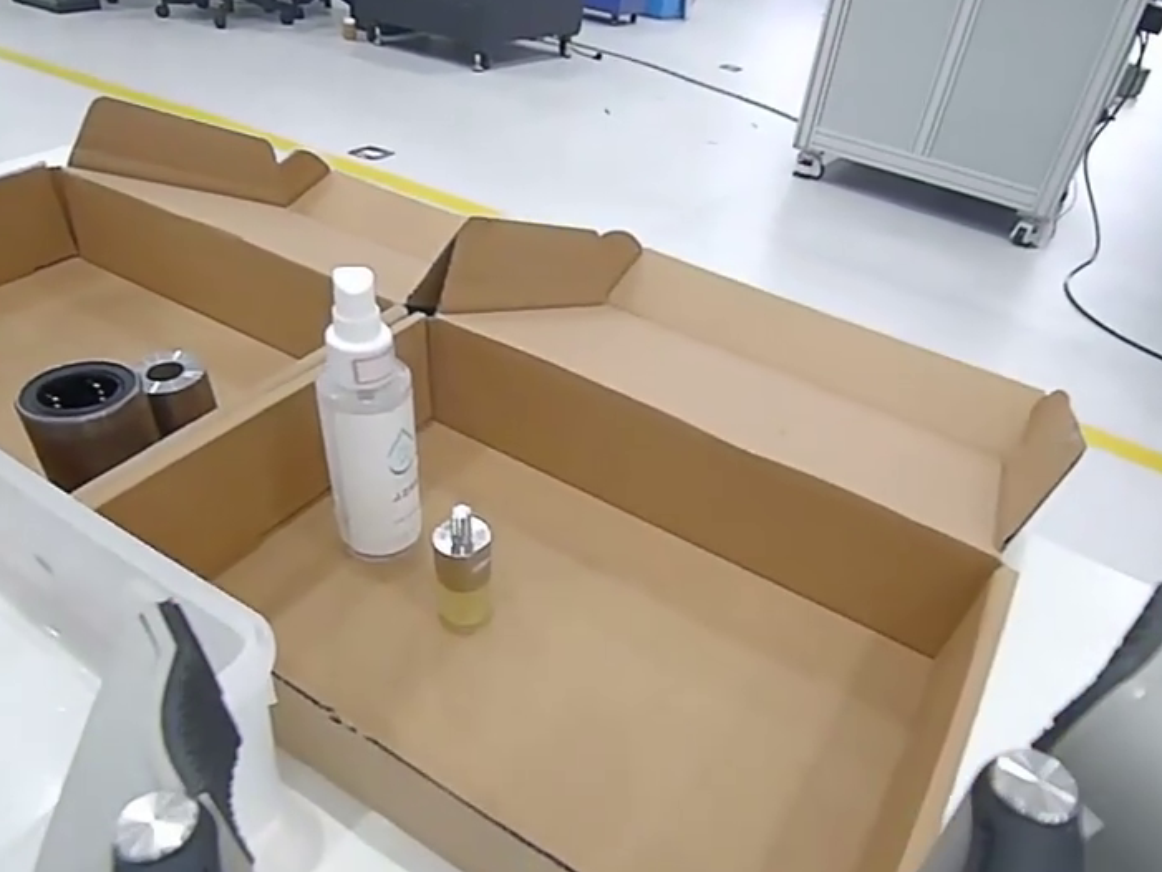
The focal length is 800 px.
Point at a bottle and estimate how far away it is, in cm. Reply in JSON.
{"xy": [367, 392], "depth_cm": 32.4}
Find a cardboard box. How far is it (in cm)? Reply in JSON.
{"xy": [698, 745], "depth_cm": 33.7}
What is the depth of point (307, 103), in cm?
276.4
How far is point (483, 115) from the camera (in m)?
2.894
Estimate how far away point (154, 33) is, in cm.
325.0
